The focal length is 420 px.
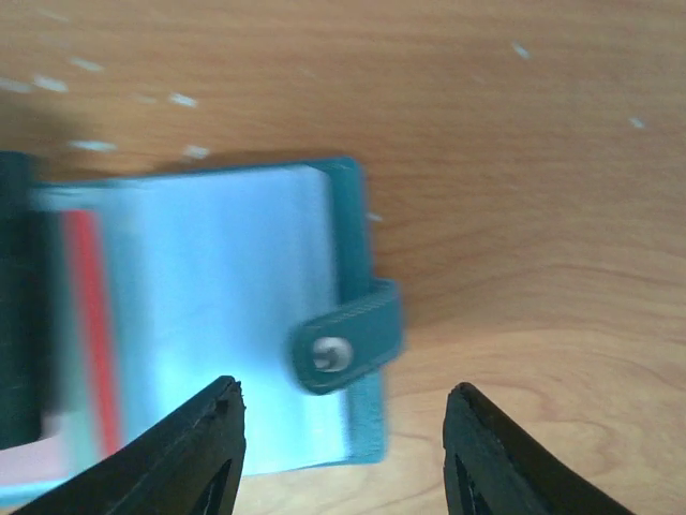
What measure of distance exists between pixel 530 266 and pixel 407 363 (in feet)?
0.180

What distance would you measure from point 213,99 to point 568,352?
153 mm

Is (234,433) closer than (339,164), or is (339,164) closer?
(234,433)

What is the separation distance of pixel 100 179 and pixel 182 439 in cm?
11.3

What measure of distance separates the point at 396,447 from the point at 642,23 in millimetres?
172

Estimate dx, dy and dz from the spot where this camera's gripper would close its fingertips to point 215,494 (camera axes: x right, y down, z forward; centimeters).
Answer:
(-2.6, 1.3, -1.6)

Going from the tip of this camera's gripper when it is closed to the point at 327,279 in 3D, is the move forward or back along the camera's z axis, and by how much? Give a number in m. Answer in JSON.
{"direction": "forward", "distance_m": 0.043}

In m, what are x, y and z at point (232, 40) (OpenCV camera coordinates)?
(-0.038, -0.073, 0.142)

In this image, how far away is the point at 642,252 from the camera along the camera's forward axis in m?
0.148

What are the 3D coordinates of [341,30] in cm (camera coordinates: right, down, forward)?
(0.0, -7.7, 14.2)

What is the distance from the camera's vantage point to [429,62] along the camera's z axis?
14.3 cm

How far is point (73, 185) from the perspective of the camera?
13.9 cm

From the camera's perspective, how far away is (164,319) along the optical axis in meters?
0.131

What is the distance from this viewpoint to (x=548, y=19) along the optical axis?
14.3 centimetres

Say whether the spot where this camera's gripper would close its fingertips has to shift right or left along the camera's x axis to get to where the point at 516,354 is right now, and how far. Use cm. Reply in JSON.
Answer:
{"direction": "right", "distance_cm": 6.0}

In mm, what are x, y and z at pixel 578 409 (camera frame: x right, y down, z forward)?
(85, 56, 150)

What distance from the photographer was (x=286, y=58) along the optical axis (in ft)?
0.467

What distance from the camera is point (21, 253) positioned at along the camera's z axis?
121 millimetres

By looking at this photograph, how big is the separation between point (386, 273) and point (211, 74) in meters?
0.091

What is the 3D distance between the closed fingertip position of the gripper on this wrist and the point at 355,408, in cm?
5.7

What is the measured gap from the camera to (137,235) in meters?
0.131

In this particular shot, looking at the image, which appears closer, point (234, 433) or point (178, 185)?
point (234, 433)

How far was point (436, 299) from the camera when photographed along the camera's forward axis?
14.8cm

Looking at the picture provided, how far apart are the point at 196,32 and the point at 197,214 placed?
6.4 centimetres
